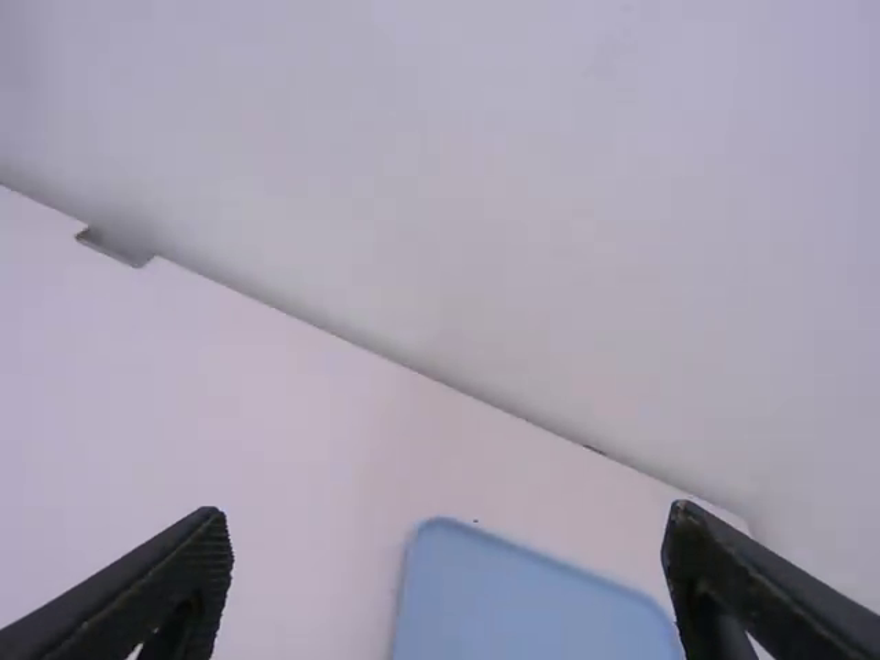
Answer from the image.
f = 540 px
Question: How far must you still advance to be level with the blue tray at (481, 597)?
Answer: 226 mm

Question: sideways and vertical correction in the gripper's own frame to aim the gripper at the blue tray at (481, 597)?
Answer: right by 30 mm, down by 303 mm

